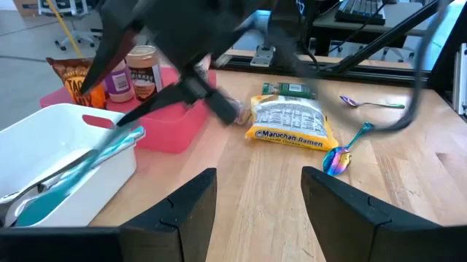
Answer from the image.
If the gripper sweeps from the far right of the camera view to the far left, does it pass the spoon at x=338, y=157 after or before passing its current position?
=> before
To push the spoon at x=338, y=157 off the nearer of the photo's left and right edges, which side of it do I poke, right or left?
=> left
